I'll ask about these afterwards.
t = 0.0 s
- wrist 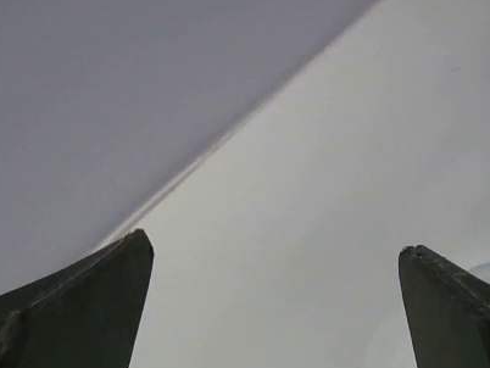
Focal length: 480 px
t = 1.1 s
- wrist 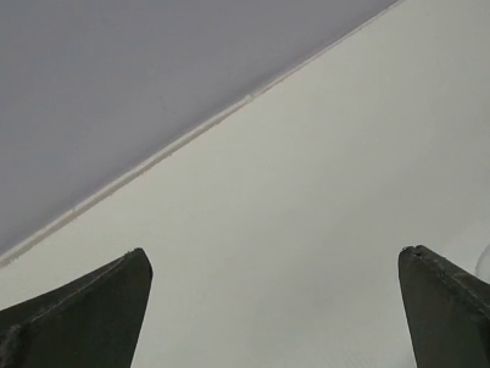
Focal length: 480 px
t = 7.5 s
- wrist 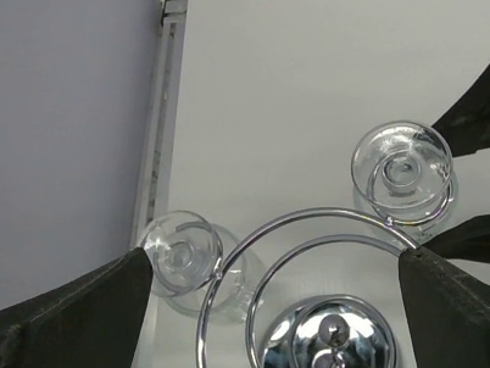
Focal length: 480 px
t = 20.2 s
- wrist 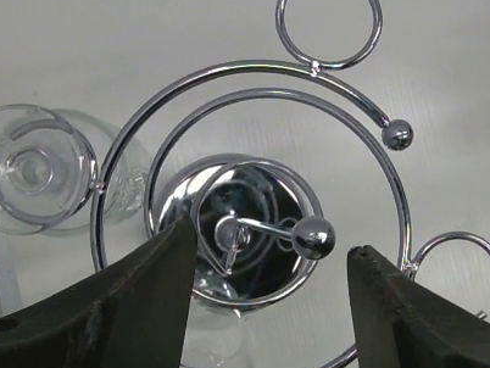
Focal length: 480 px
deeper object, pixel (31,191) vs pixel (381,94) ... pixel (381,94)
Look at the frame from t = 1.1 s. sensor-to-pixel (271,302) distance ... 507 mm
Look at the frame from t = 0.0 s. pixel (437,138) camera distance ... 594 mm
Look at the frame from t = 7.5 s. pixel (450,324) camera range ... 98 mm
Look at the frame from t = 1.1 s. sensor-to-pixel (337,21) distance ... 671 mm
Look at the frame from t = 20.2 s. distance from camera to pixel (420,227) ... 465 mm
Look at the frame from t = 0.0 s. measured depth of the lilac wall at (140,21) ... 504 mm
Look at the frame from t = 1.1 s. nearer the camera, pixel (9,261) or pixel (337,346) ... pixel (337,346)
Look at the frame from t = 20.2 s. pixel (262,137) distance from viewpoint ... 456 mm
